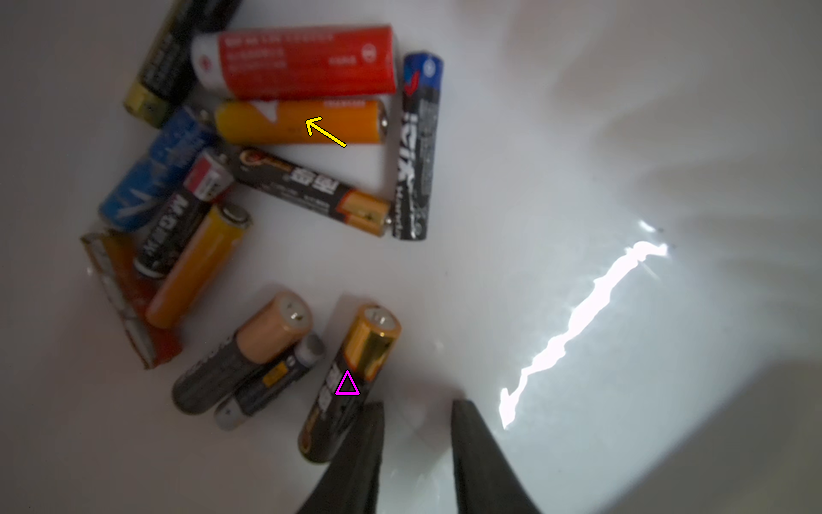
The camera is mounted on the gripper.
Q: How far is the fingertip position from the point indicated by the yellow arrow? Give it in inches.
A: Estimated at 3.5 inches.
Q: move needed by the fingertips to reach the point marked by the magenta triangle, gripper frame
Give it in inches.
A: Approximately 0.8 inches to the left, 0.8 inches up and 0.2 inches back.
